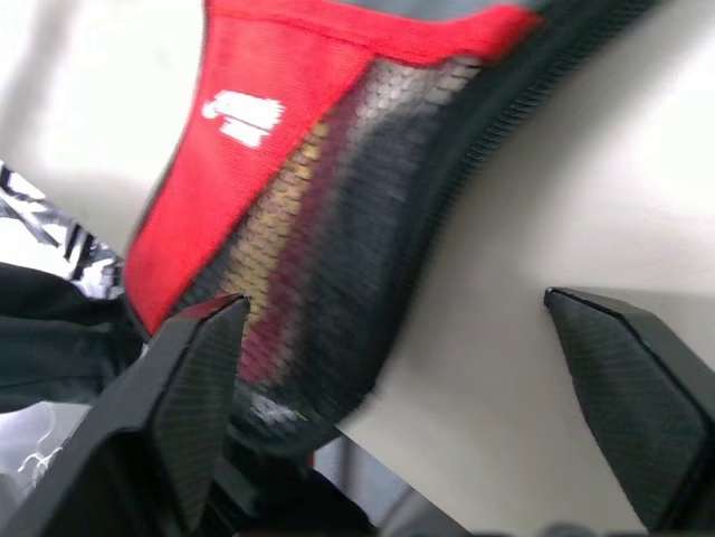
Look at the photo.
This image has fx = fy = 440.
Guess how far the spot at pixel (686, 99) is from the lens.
Approximately 90 mm.
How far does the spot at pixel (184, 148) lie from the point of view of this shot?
Depth: 164 mm.
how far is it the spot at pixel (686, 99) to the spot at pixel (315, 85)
90 mm
